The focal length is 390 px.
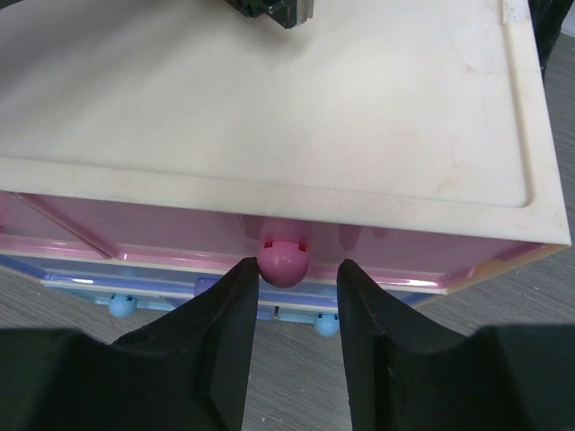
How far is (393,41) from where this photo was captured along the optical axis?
0.427 feet

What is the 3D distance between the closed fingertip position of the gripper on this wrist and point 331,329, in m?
0.151

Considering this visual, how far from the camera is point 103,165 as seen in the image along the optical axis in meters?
0.112

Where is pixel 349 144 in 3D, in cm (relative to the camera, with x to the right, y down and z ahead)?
(1.9, -2.1, 11.5)

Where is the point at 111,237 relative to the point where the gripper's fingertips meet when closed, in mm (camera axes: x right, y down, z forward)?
(-70, -12, 1)

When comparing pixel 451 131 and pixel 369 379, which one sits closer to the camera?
pixel 369 379

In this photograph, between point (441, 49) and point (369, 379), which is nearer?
point (369, 379)

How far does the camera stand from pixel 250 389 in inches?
11.93

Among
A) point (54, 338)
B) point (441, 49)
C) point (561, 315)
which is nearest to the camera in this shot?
point (54, 338)

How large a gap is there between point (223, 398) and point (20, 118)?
9.9 centimetres

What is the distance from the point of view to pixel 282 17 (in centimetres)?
11.5

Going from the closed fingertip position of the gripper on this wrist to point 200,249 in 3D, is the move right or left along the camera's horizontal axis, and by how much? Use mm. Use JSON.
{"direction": "left", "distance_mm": 37}

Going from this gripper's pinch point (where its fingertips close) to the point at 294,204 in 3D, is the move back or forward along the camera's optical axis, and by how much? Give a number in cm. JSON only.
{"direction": "back", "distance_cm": 4.3}

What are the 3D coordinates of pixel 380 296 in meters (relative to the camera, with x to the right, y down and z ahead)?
(0.025, 0.022, 0.102)

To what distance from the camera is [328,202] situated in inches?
4.17

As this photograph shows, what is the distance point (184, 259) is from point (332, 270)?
0.209 ft

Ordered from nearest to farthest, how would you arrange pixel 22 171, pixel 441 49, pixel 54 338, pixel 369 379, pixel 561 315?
1. pixel 54 338
2. pixel 369 379
3. pixel 22 171
4. pixel 441 49
5. pixel 561 315

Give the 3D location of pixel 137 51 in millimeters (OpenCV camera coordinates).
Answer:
(-47, -52, 125)

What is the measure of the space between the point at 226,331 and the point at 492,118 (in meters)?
0.101

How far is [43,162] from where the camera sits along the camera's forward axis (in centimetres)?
10.9

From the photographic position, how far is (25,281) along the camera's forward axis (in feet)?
1.076

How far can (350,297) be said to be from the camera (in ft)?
0.352

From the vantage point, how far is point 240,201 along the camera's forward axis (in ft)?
0.346

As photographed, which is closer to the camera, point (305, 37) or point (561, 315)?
point (305, 37)

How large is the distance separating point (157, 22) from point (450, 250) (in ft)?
0.393

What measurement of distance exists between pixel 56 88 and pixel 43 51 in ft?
0.048

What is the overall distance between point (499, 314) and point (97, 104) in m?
0.344
